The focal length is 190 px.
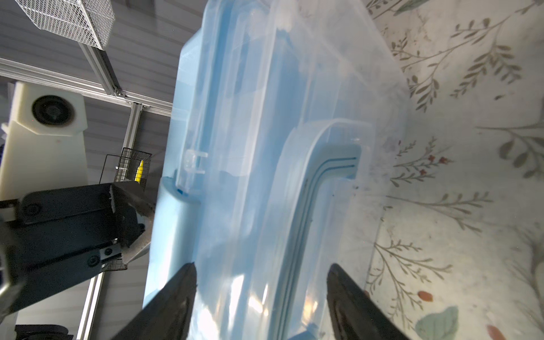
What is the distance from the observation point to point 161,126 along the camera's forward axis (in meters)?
0.85

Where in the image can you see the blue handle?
(335,164)

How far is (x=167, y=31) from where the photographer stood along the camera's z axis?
51.3cm

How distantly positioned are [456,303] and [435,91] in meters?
0.13

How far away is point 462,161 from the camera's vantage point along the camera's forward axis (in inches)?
4.61

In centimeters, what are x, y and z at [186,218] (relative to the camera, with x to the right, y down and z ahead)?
(-3.6, 2.3, 9.2)

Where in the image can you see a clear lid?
[309, 88]

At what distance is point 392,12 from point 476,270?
199mm

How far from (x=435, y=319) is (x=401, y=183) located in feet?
0.27

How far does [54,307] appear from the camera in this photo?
62.1 cm

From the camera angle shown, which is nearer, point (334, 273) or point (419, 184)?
point (334, 273)

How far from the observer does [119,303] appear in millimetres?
691

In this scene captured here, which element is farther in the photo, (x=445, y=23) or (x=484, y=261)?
(x=445, y=23)

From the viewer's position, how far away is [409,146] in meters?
0.15

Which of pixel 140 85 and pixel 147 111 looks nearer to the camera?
pixel 140 85

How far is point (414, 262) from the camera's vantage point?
5.21 inches

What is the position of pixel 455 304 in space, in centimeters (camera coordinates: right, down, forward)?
(11.3, 7.5, 11.1)

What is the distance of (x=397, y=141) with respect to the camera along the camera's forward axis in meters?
0.15

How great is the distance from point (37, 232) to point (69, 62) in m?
0.80
